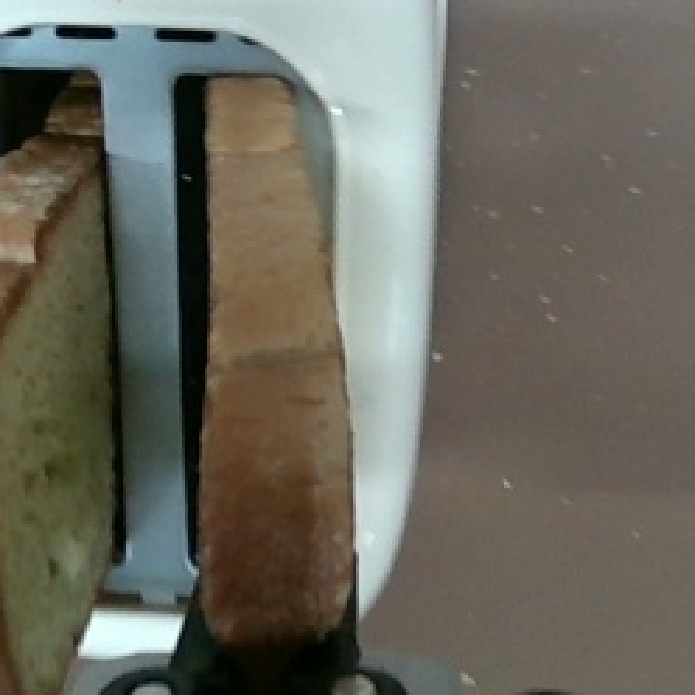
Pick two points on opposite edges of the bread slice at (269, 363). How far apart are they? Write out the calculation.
Physical size ≈ 1.6 cm
Endpoints: (207, 364), (342, 362)
Apparent size = √((342 - 207)² + (364 - 362)²) = 135 px
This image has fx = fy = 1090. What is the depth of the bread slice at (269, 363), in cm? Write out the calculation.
Depth = focal length × physical size / apparent size = 1090 × 1.6 / 135 = 12.9 cm
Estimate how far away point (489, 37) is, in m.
0.386
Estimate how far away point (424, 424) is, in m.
0.436
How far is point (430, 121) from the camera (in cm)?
24.1
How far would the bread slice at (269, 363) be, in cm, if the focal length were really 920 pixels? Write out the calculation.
Depth = focal length × physical size / apparent size = 920 × 1.6 / 135 = 10.9 cm
